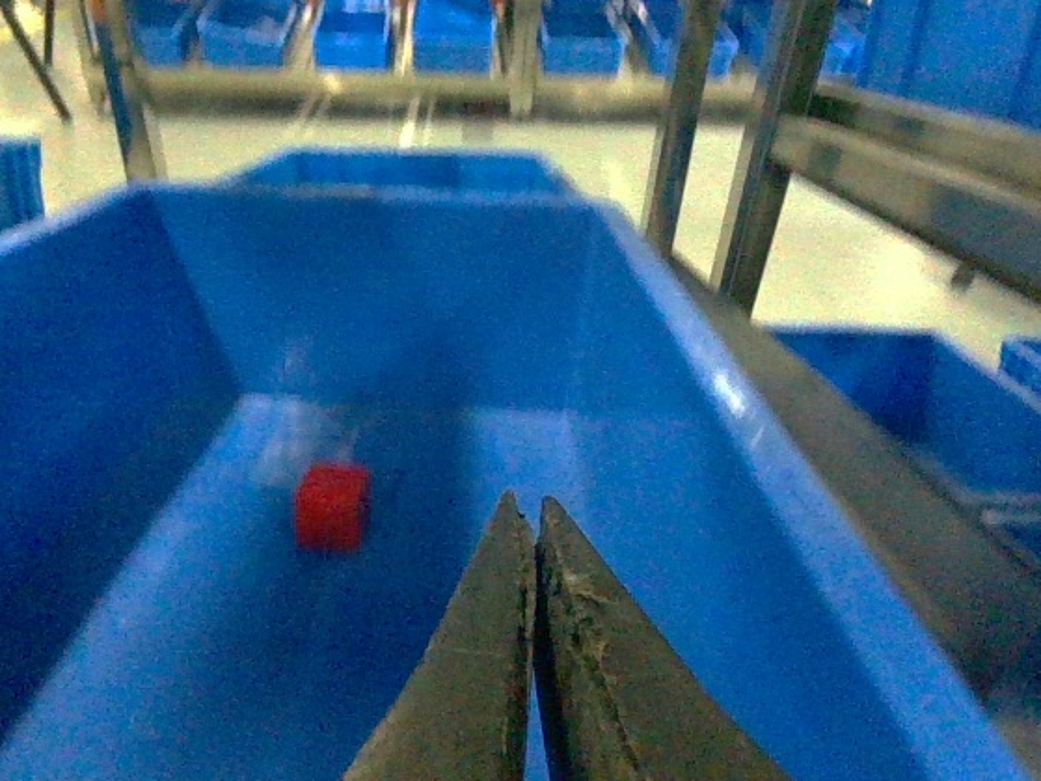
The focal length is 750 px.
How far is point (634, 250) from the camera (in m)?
0.425
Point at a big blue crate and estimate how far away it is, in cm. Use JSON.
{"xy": [92, 599], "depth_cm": 39.3}
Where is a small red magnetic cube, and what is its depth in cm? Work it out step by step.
Location: (336, 491)
Endpoints: (327, 551), (334, 464)
Size in the image = √((334 - 327)² + (551 - 464)²) = 87 px
Actual size ≈ 5.1 cm
Distance = focal length · actual size / size in the image = 750 · 5.1 / 87 = 44.0 cm
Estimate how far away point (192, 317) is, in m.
0.580
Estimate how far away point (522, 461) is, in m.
0.529
